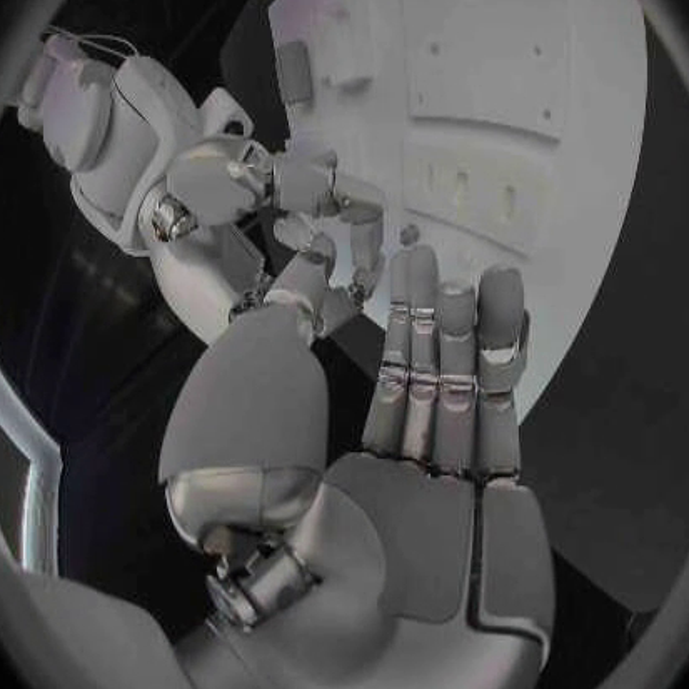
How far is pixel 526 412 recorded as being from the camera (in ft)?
0.61

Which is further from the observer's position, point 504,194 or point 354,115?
point 354,115

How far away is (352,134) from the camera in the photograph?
19.7cm

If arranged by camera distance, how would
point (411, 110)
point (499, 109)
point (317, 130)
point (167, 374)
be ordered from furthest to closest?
1. point (167, 374)
2. point (317, 130)
3. point (411, 110)
4. point (499, 109)

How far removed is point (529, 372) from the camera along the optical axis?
0.17 m

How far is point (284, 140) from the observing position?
0.30 meters

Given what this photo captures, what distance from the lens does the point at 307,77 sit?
0.19 meters

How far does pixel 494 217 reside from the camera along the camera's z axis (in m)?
0.13

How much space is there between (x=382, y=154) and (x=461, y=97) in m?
0.09

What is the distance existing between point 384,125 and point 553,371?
0.768 feet

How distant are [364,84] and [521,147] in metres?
0.15

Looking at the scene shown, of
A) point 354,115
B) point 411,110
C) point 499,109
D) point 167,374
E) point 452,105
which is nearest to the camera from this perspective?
point 499,109

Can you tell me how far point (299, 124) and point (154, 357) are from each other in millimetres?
1544

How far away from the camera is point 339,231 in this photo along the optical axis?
0.30 metres

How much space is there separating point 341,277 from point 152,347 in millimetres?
1514

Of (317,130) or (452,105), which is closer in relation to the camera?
(452,105)

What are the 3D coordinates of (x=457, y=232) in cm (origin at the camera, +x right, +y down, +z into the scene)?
(9.6, -7.5, 16.6)

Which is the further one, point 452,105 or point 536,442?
point 536,442

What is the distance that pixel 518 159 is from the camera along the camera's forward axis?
0.10m

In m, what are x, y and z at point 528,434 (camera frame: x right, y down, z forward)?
(0.205, 0.085, 0.196)

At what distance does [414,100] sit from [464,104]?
0.04 meters

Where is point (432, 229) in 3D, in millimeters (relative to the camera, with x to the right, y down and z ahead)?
(81, -84, 186)

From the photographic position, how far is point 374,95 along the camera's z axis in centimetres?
15.4
